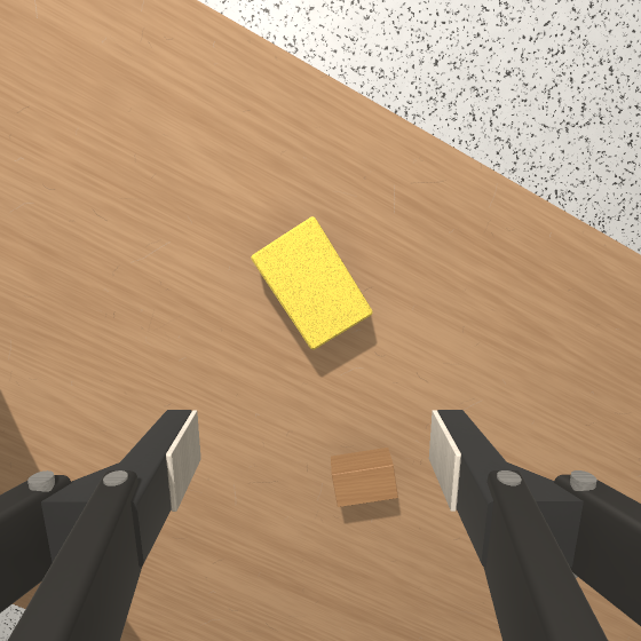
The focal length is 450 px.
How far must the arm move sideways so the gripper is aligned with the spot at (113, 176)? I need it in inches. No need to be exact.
Just about 7 in to the left.
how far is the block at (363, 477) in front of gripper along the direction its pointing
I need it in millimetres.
About 258 mm, forward only.
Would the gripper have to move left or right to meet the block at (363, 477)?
Right for the block at (363, 477).
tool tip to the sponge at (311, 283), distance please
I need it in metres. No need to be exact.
My estimate: 0.27 m.
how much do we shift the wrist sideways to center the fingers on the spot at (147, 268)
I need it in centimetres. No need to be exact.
16 cm to the left, roughly.
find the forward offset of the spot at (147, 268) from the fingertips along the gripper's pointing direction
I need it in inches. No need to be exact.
The spot at (147, 268) is 12 in ahead.
